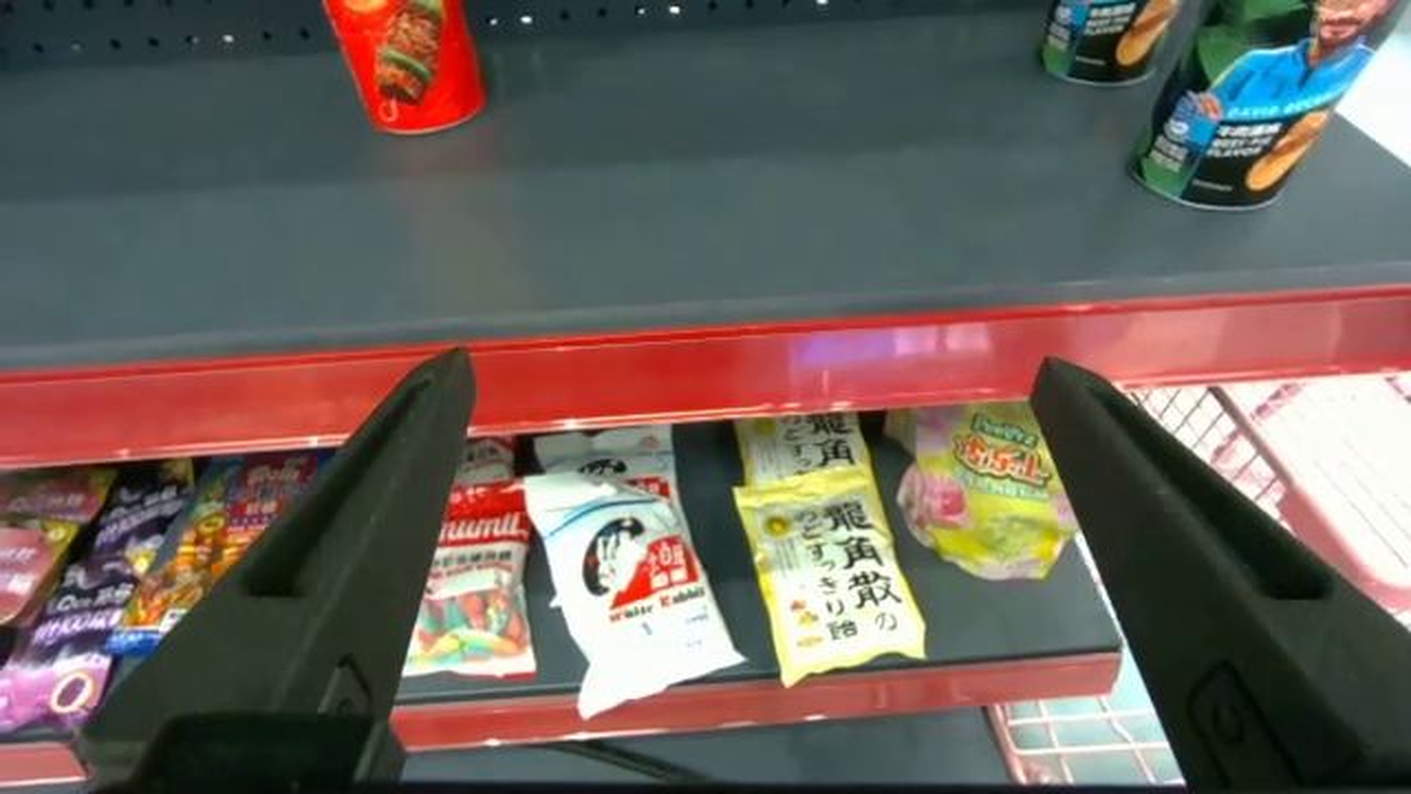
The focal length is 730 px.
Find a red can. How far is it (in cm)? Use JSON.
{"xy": [404, 36], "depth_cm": 35.4}
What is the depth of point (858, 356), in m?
0.29
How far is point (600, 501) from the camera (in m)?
0.60
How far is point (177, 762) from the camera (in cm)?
6.0
